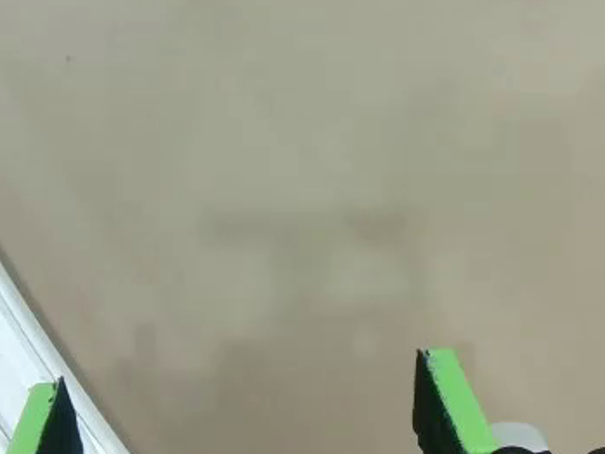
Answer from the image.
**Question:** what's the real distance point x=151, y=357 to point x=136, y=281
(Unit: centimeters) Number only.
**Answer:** 3.1

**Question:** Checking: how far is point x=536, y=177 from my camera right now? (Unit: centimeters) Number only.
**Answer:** 24.6

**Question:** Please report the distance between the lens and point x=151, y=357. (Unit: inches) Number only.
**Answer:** 9.5

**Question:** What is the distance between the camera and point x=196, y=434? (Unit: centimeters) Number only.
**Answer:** 23.9

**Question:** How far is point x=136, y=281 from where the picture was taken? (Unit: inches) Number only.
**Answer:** 9.6

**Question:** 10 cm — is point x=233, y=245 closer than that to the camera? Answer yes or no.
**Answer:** No

